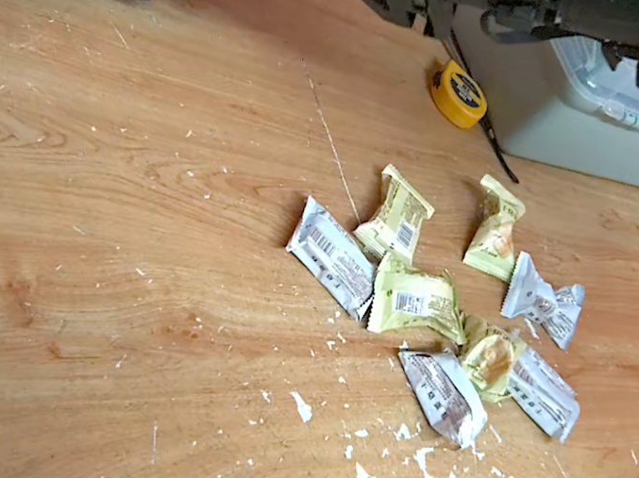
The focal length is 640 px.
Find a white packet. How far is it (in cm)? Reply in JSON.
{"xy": [533, 300], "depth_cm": 52.5}
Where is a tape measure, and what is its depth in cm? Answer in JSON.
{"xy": [458, 95], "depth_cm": 62.0}
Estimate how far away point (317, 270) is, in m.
0.427
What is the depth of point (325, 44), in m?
0.565
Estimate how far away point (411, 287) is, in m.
0.441
